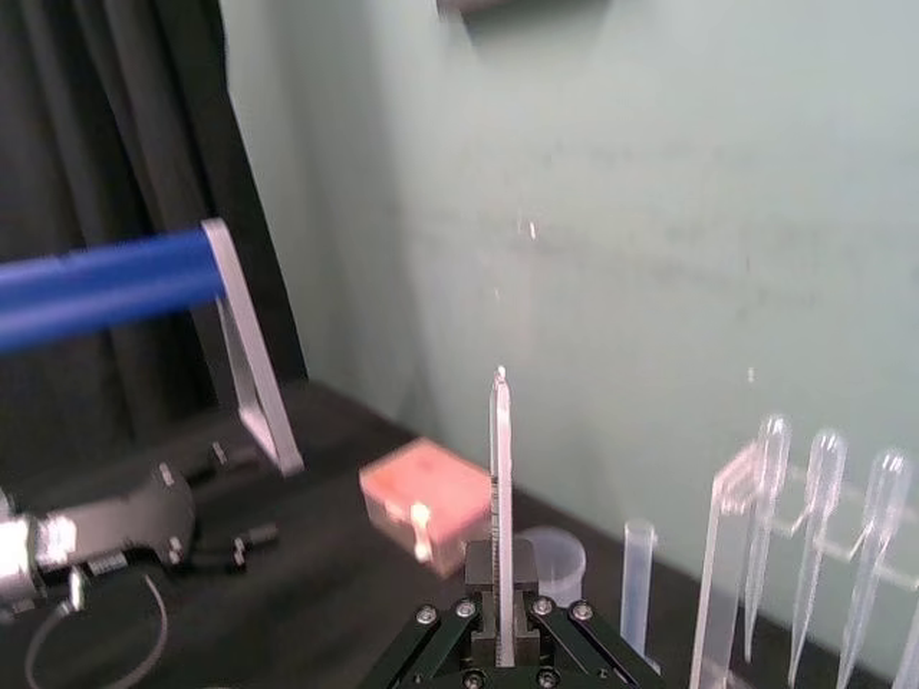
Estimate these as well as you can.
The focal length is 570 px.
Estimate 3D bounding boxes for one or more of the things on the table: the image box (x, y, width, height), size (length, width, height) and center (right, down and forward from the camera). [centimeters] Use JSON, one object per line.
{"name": "clear plastic tube", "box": [620, 520, 36, 136], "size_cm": [1.8, 1.6, 13.2], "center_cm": [11.2, 17.1, 35.5]}

